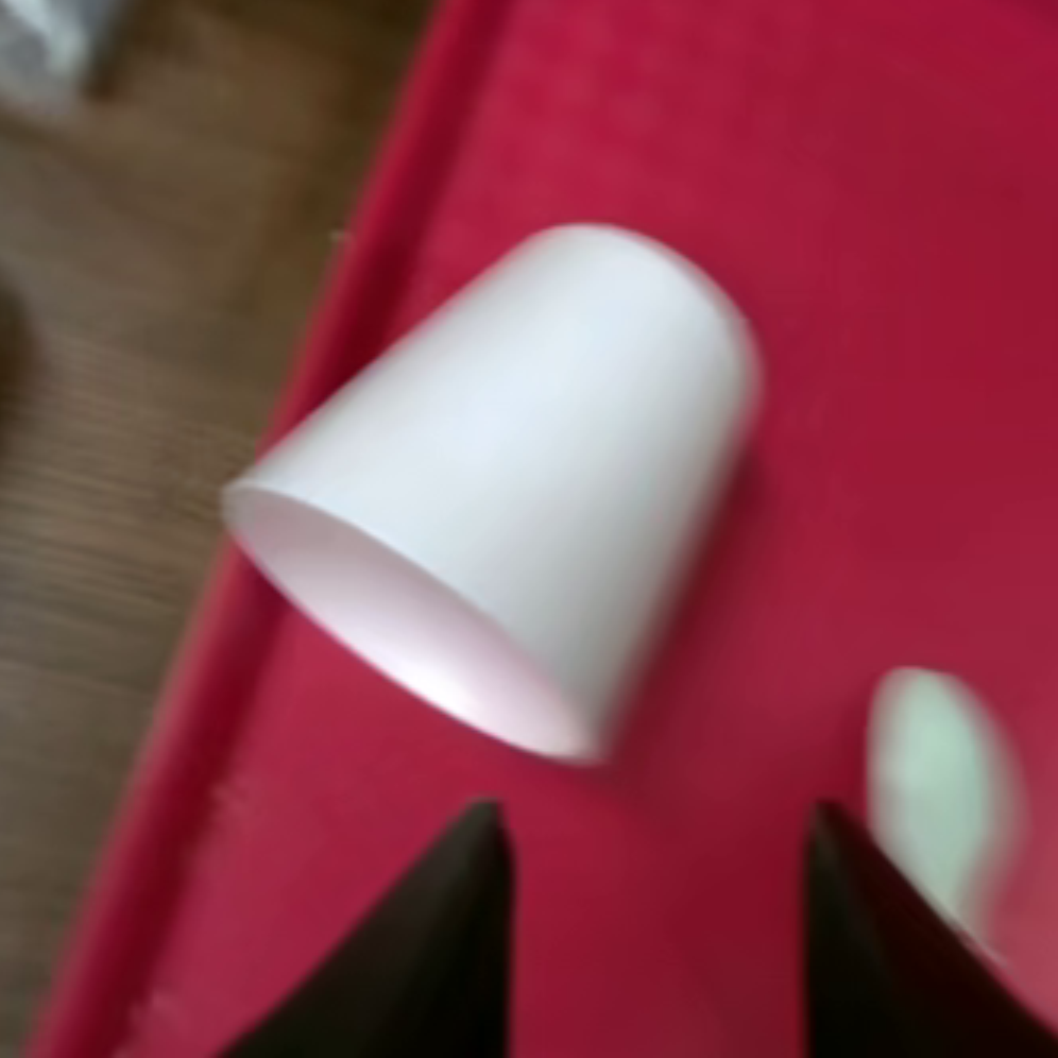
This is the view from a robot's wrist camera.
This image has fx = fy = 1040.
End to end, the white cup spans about 96 mm.
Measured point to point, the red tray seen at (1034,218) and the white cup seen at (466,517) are 222 mm apart.
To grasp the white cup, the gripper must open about 66 mm.
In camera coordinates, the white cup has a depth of 157 mm.
